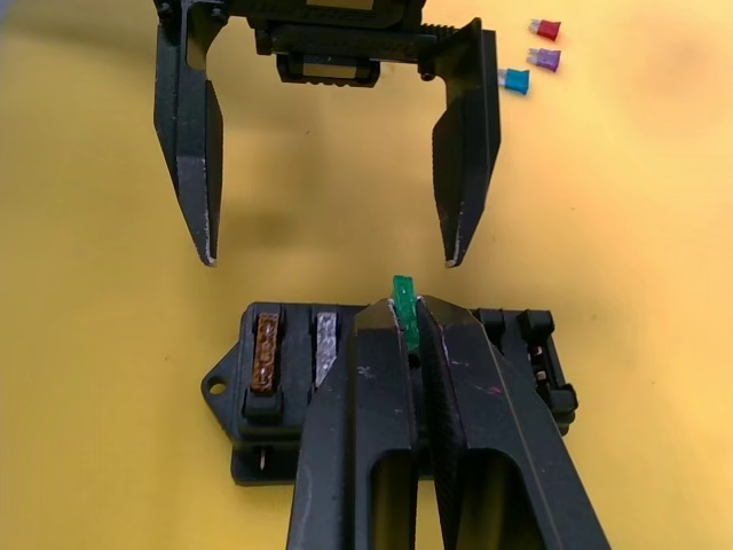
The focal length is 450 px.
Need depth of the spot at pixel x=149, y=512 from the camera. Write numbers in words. Eleven centimetres
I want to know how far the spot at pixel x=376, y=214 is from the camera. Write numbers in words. Eighteen centimetres
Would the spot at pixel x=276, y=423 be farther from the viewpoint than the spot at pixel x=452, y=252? Nope
